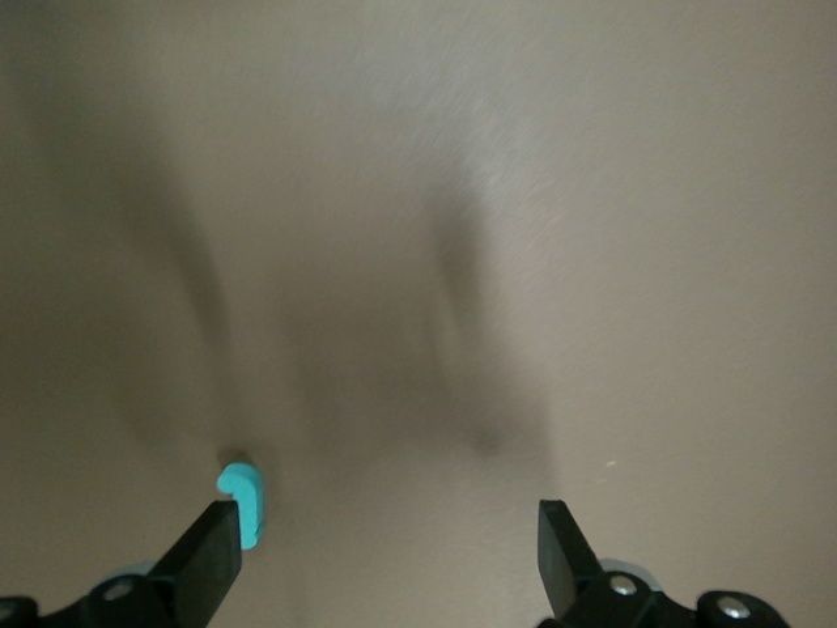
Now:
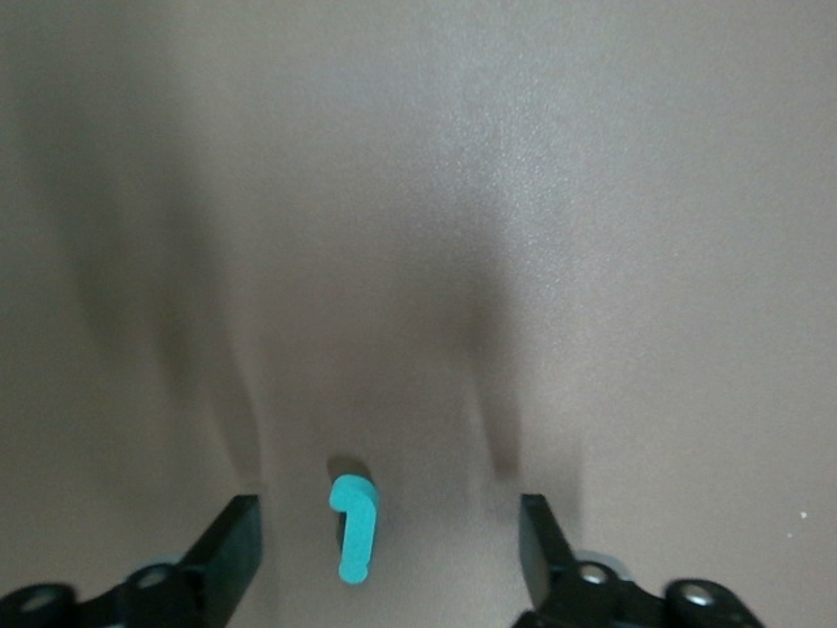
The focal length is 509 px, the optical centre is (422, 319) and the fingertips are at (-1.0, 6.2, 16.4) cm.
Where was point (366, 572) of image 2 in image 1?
[256, 541]
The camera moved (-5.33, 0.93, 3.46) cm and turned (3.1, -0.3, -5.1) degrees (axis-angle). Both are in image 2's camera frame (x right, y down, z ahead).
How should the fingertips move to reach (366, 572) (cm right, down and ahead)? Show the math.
Match in image 1: (256, 541)
Lens distortion: small
With the camera's turn undone = (256, 541) rotated by (-3.1, 0.3, 5.1) degrees = (234, 558)
Shift in x = 234 - 366 = -132 px
Pixels from centre = 234 - 422 = -188 px
Depth = (focal length * move right - pixels from centre * move ahead) / shift = (509 * (-5.33) - (-188) * 3.46) / (-132) = (-2712.97 - (-650.48)) / (-132) = -2062.49 / (-132) = 15.6 cm
Right of the camera = (x - centre x) * depth / focal length = (366 - 422) * 15.6 / 509 = -1.7 cm
Down from the camera = (y - centre y) * depth / focal length = (572 - 319) * 15.6 / 509 = 7.8 cm
Offset = (right, down, depth) - fingertips = (-1.7, 7.8, 15.6) - (-1.0, 6.2, 16.4) = (-0.7, 1.6, -0.8) cm
Would closing now pinch that exact spot? maybe
